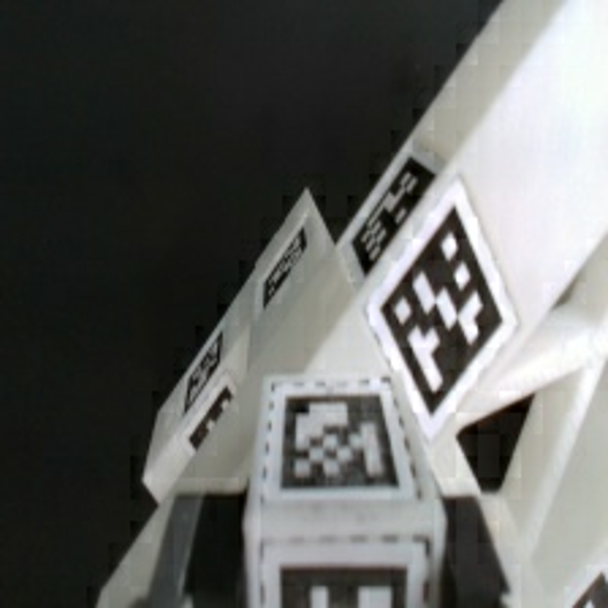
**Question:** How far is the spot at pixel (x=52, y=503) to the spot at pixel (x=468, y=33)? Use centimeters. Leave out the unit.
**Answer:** 22.7

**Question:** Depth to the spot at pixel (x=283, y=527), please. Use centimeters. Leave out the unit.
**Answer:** 6.3

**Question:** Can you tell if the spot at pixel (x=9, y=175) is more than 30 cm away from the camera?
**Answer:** No

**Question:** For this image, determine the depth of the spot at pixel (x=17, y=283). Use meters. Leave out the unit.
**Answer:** 0.189

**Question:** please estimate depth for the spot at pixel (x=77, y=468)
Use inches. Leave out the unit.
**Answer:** 8.1

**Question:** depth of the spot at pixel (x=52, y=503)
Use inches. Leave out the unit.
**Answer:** 8.2

